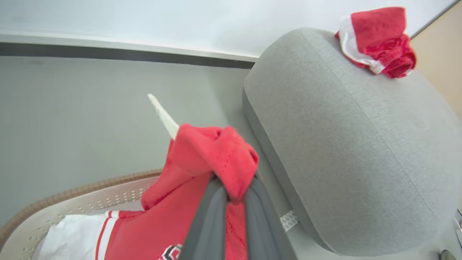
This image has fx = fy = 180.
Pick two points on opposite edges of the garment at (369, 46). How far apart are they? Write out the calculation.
Physical size ≈ 14.4 cm
Endpoints: (343, 53), (408, 37)
Size in the image = √((408 - 343)² + (53 - 37)²) = 67 px
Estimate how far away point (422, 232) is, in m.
0.279
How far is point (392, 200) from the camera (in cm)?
29.7
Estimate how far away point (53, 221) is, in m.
0.229
